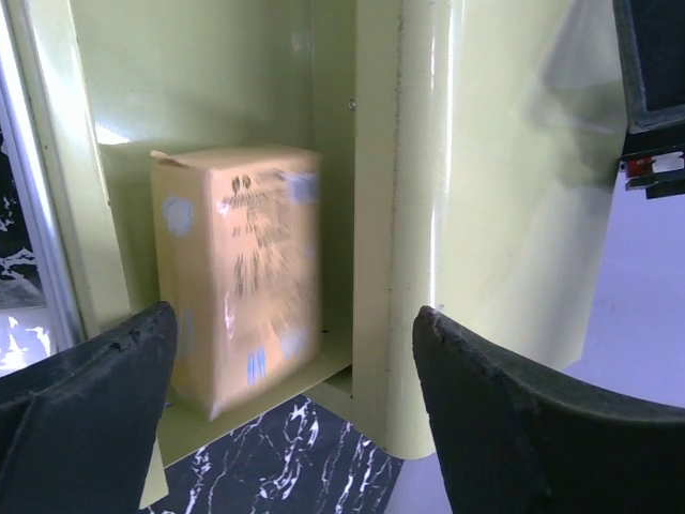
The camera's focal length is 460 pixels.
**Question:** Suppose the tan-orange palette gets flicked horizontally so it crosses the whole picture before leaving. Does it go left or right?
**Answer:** right

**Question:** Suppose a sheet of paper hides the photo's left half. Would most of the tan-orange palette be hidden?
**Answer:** yes

